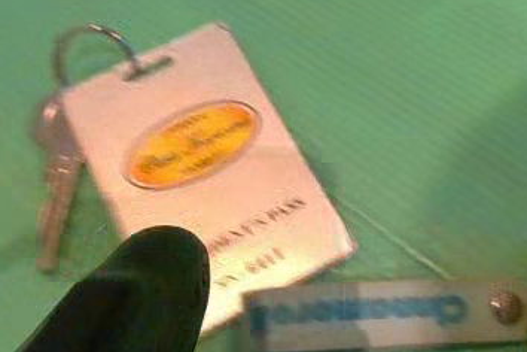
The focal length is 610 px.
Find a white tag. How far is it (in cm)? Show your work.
Position in the image: (206, 158)
Edges: (116, 222), (288, 129)
Size in the image = √((288 − 116)² + (222 − 129)²) = 196 px
Real size ≈ 5.2 cm
Distance from the camera = focal length × real size ÷ size in the image = 610 × 5.2 ÷ 196 = 16.2 cm
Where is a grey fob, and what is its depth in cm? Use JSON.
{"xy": [366, 308], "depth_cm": 14.3}
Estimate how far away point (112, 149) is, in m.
0.17
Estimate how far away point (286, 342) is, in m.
0.14
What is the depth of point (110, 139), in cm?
17.0
